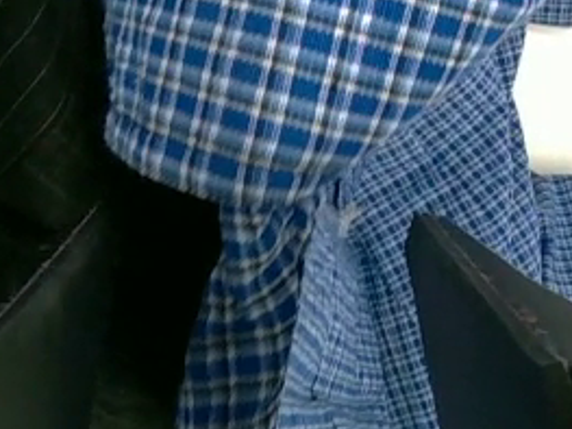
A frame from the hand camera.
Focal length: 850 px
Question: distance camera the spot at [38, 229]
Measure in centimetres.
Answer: 24.5 centimetres

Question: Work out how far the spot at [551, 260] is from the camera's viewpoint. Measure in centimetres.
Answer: 46.6 centimetres

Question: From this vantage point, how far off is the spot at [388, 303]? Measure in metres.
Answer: 0.415 metres

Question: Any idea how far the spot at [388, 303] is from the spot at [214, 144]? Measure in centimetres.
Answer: 29.6 centimetres

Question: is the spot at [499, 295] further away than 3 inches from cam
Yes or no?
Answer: yes

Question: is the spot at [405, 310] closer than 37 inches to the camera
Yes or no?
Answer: yes

